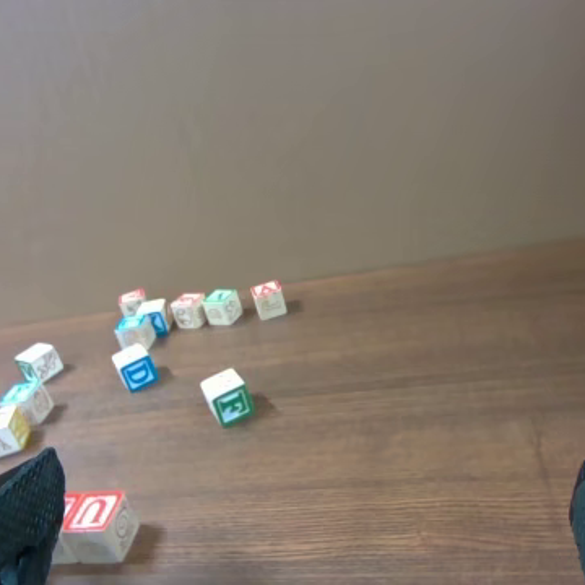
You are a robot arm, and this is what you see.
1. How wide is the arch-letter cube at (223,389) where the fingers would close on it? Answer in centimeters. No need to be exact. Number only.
3
